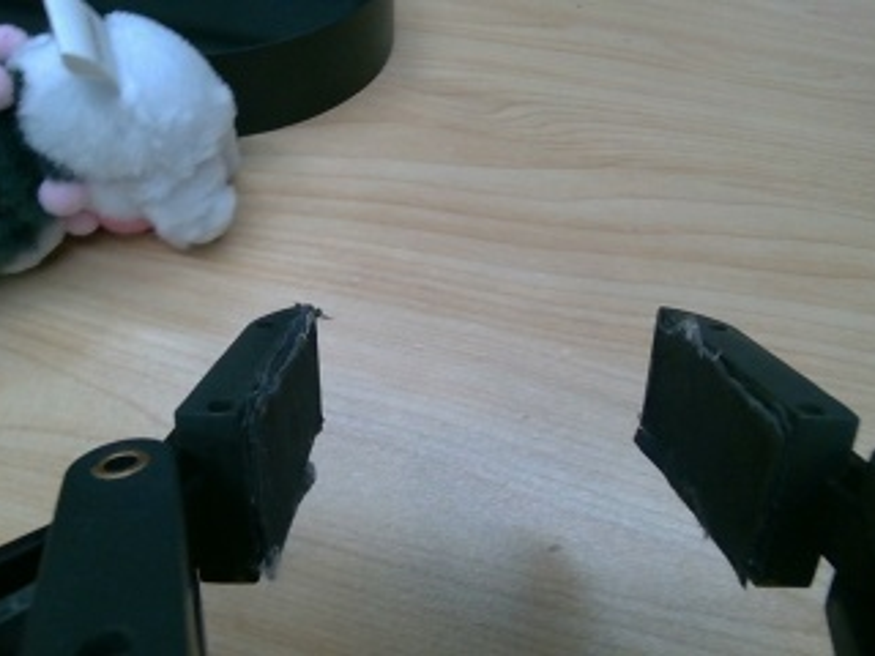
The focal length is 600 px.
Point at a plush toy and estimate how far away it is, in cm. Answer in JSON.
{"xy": [25, 148], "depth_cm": 13.7}
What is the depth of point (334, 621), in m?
0.113
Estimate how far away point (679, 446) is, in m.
0.089
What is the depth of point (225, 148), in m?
0.161
